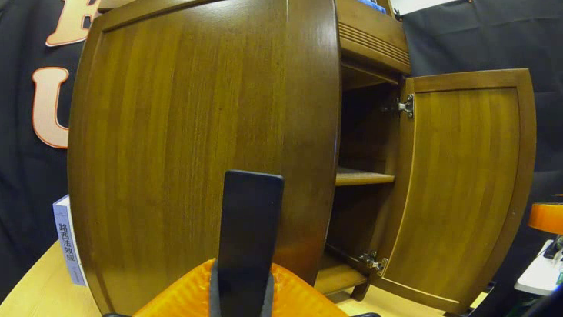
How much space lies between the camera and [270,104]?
0.15m

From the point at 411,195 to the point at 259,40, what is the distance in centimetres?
44.2

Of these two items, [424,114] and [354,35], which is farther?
[424,114]

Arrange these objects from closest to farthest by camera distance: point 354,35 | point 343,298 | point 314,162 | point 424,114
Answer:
point 314,162, point 354,35, point 424,114, point 343,298

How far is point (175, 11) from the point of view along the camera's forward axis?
0.536ft

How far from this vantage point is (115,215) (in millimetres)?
197

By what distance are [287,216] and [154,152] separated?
119 millimetres

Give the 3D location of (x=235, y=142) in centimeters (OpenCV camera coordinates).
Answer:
(-3.1, -1.2, 16.4)

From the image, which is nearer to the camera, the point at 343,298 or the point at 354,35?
the point at 354,35

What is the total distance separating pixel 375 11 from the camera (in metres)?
0.40

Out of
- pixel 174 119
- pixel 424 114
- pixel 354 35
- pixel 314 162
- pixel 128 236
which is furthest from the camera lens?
pixel 424 114

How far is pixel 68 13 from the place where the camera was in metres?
0.49

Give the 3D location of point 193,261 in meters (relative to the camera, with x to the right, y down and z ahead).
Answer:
(-0.068, 0.098, 0.177)

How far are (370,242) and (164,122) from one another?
0.52m

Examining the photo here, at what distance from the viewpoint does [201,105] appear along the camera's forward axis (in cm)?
16.7

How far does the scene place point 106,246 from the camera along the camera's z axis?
20.5 centimetres

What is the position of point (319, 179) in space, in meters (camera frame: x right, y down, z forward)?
(0.023, 0.014, 0.145)

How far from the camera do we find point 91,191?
0.667ft

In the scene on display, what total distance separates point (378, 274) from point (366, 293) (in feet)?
0.44

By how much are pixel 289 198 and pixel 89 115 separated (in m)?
0.22

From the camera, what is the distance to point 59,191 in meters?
0.61

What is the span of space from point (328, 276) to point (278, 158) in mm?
511
